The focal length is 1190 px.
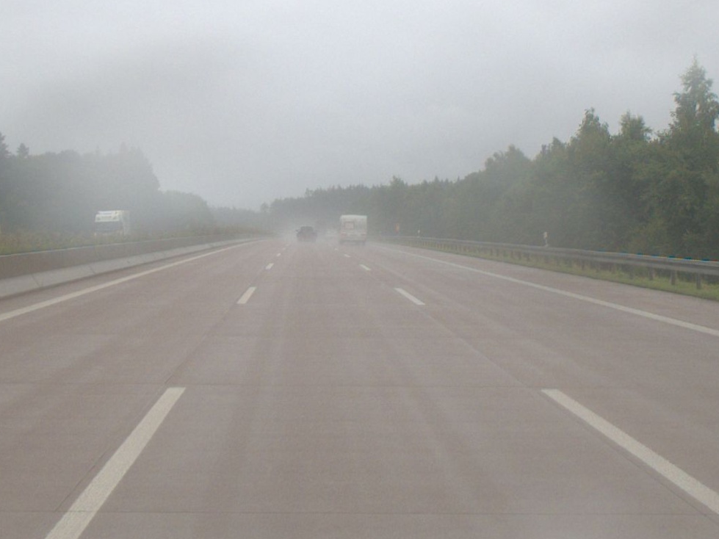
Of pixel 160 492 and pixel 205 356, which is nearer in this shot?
pixel 160 492

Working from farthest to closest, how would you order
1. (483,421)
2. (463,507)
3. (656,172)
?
1. (656,172)
2. (483,421)
3. (463,507)

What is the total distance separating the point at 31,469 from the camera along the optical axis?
24.3 feet

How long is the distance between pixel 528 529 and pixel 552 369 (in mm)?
7196

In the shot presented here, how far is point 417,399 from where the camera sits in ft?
34.6

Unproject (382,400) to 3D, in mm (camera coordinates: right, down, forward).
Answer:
(197, 1078, 10316)

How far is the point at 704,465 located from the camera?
7666 mm

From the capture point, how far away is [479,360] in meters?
13.7

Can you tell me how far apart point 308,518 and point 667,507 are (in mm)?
2002

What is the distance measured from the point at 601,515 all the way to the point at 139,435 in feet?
11.9

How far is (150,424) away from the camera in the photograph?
9105mm

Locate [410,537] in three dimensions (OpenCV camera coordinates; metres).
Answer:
(0.25, 1.27, 5.96)

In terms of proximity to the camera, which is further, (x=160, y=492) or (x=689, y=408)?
(x=689, y=408)

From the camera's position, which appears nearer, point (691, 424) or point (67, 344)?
point (691, 424)

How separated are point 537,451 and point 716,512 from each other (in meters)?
1.80

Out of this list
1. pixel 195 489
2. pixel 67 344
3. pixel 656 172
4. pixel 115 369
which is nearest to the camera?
pixel 195 489

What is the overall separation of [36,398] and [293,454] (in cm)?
346

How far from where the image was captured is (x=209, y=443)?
850cm

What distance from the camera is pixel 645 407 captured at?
1003 cm

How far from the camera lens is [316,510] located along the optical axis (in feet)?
21.2

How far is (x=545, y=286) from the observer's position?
101 feet

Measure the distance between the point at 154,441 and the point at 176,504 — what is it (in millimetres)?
1868

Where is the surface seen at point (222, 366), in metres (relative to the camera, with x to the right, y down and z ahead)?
(-1.46, 0.98, 12.63)
